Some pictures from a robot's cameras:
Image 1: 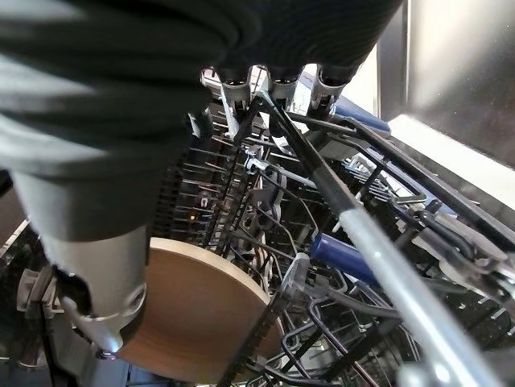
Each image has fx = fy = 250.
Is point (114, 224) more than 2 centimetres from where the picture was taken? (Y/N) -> Y.
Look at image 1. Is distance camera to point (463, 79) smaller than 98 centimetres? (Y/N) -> Y.
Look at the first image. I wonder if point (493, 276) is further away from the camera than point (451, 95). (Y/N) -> N.
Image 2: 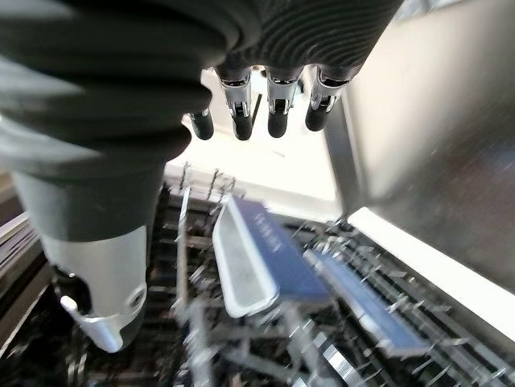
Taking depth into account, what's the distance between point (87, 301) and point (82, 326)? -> 1.4 centimetres.
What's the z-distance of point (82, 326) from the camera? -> 8.1 centimetres.
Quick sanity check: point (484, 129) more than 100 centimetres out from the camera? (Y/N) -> N.
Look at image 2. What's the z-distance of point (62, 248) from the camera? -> 6.3 centimetres.
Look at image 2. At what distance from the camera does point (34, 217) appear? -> 5.9 centimetres.
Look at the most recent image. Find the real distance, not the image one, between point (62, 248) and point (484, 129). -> 57.7 centimetres.
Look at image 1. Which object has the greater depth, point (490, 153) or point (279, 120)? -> Point (490, 153).
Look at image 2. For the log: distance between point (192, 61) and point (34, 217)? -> 5.0 centimetres.
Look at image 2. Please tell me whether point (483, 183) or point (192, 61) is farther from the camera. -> Point (483, 183).
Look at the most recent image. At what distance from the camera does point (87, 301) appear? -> 7.3 centimetres.
